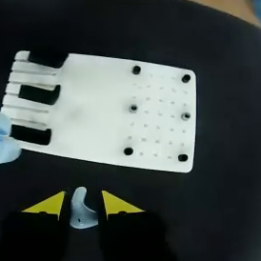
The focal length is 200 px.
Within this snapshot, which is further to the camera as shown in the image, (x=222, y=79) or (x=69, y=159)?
(x=222, y=79)

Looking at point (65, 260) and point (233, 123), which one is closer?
point (65, 260)

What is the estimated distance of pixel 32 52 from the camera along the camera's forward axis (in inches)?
10.11

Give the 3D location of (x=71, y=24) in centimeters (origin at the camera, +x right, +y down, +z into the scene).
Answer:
(-9.8, -18.7, 30.7)

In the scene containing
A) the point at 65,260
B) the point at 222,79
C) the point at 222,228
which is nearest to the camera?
the point at 65,260

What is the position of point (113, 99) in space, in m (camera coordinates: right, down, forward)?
(-0.023, -0.044, 0.286)

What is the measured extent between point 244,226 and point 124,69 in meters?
0.34

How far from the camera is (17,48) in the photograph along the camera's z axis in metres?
0.29

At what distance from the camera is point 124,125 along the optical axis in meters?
0.28

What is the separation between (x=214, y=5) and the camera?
1.31 metres

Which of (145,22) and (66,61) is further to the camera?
(145,22)

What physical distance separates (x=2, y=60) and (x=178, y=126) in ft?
1.02

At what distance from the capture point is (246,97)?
323 millimetres

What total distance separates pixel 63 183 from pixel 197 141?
0.679 feet

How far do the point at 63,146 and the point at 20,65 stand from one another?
151mm

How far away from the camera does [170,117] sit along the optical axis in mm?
293

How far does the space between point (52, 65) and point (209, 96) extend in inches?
9.84

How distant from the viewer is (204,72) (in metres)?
0.32

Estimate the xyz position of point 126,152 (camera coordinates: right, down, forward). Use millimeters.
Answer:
(-5, 30, 272)

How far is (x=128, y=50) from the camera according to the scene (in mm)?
309

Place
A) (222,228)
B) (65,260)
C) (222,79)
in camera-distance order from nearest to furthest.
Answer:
(65,260)
(222,228)
(222,79)

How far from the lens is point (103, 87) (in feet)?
0.94

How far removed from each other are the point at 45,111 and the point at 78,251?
21.4 cm
